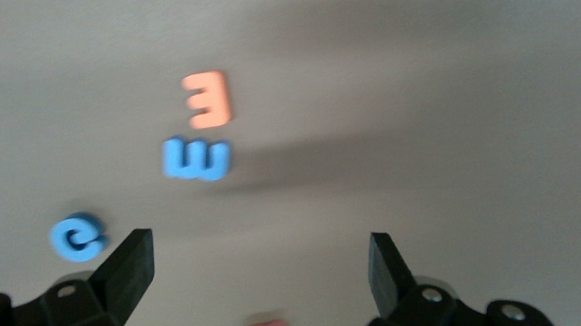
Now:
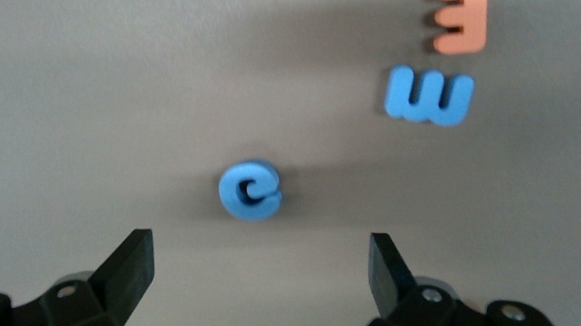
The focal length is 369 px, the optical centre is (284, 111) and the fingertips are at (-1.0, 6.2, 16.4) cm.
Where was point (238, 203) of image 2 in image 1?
[67, 249]
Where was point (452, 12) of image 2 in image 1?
[200, 97]
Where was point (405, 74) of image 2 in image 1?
[176, 144]
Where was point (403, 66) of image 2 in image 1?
[174, 138]
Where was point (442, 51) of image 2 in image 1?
[197, 127]
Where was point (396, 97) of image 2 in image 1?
[170, 162]
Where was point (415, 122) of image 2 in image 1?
[188, 179]
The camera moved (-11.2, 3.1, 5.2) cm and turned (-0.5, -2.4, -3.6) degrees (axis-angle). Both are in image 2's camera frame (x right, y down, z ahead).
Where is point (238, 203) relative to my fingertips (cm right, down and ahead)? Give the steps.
Same point in image 1: (67, 249)
Lens distortion: small
Corrected for the turn = (67, 249) rotated by (0.5, 2.4, 3.6) degrees = (80, 229)
Parallax in x = 80 - 238 = -158 px
Pixels from centre = 80 - 284 = -204 px
Depth = (focal length * move right - pixels from centre * move ahead) / parallax = (369 * (-11.2) - (-204) * 5.2) / (-158) = (-4132.8 - (-1060.8)) / (-158) = -3072 / (-158) = 19.4 cm
Right of the camera = (x - centre x) * depth / focal length = (238 - 284) * 19.4 / 369 = -2.4 cm
Down from the camera = (y - centre y) * depth / focal length = (203 - 111) * 19.4 / 369 = 4.8 cm
From the fingertips = (right, down, depth) - fingertips = (-2.4, 4.8, 19.4) - (-1.0, 6.2, 16.4) = (-1.4, -1.4, 3.0) cm
Would closing now pinch that exact spot? no
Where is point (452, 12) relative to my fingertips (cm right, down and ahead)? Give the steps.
Same point in image 1: (200, 97)
Lens distortion: small
Corrected for the turn = (200, 97) rotated by (0.5, 2.4, 3.6) degrees = (217, 89)
Parallax in x = 217 - 452 = -235 px
Pixels from centre = 217 - 284 = -67 px
Depth = (focal length * move right - pixels from centre * move ahead) / parallax = (369 * (-11.2) - (-67) * 5.2) / (-235) = (-4132.8 - (-348.4)) / (-235) = -3784.4 / (-235) = 16.1 cm
Right of the camera = (x - centre x) * depth / focal length = (452 - 284) * 16.1 / 369 = 7.3 cm
Down from the camera = (y - centre y) * depth / focal length = (12 - 111) * 16.1 / 369 = -4.3 cm
From the fingertips = (right, down, depth) - fingertips = (7.3, -4.3, 16.1) - (-1.0, 6.2, 16.4) = (8.3, -10.5, -0.3) cm
Would closing now pinch that exact spot? no
